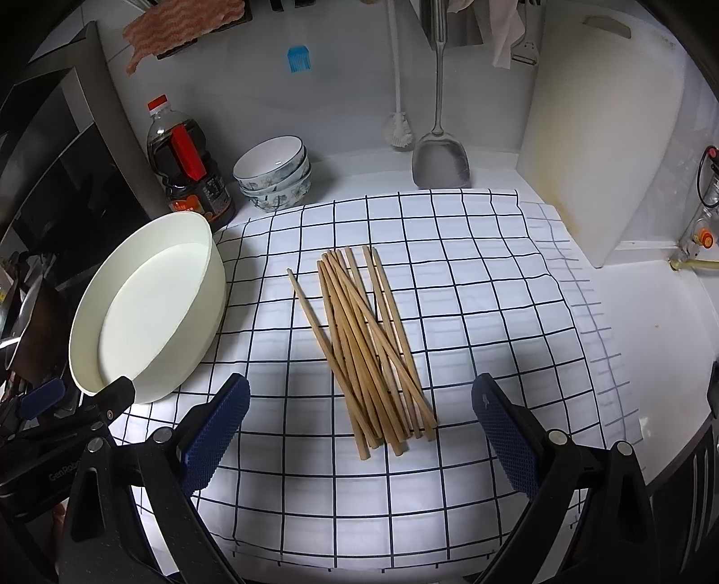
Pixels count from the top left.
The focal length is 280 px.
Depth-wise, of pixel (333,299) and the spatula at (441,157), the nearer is pixel (333,299).
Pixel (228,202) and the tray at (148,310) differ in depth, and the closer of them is the tray at (148,310).
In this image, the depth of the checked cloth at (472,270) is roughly 0.317 metres.
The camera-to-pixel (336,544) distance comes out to 0.170 metres.
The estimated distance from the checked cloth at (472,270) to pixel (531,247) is 0.110 metres.
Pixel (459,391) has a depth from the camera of 0.244 metres.
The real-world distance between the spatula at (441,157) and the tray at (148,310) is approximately 0.480 metres.
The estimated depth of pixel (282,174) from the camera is 0.342 metres.
